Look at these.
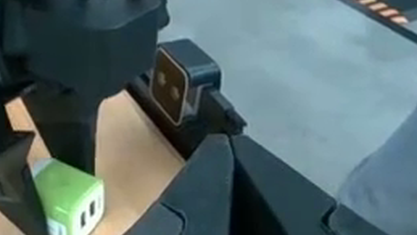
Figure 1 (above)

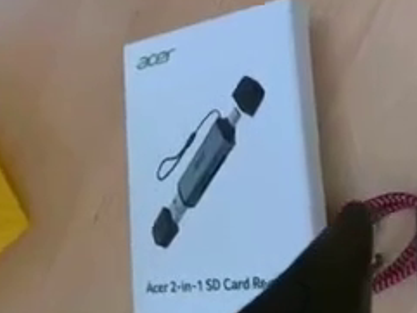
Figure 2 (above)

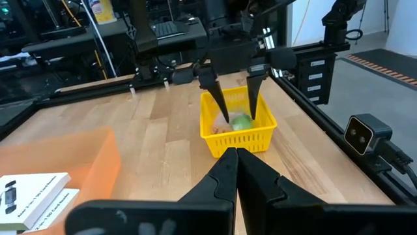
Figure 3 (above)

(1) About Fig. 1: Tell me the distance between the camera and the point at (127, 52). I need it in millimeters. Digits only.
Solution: 225
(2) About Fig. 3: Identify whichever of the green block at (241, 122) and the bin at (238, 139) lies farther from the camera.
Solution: green block
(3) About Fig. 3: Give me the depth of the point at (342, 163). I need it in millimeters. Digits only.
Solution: 302
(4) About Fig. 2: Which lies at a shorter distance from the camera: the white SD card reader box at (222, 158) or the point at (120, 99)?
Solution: white SD card reader box at (222, 158)
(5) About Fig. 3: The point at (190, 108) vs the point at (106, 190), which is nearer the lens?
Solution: point at (106, 190)
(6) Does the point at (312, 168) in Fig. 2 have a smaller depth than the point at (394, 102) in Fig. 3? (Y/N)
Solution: Y
